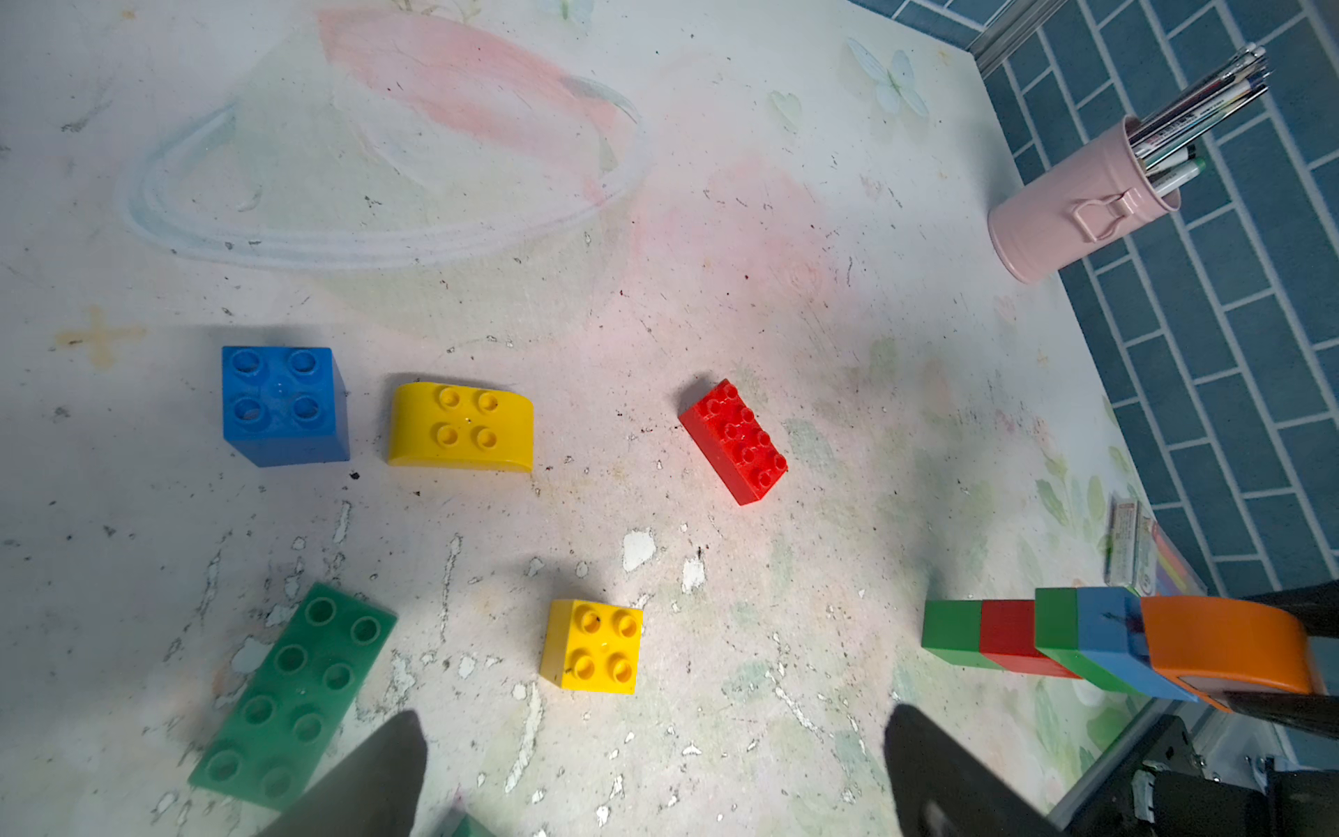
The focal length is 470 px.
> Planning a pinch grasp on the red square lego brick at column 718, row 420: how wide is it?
about 35 millimetres
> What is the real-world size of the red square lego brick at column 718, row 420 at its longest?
about 62 millimetres
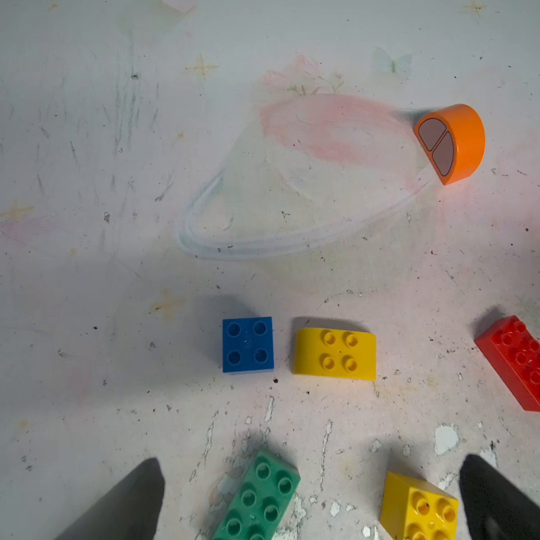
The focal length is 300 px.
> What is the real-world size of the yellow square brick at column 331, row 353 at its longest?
about 60 millimetres
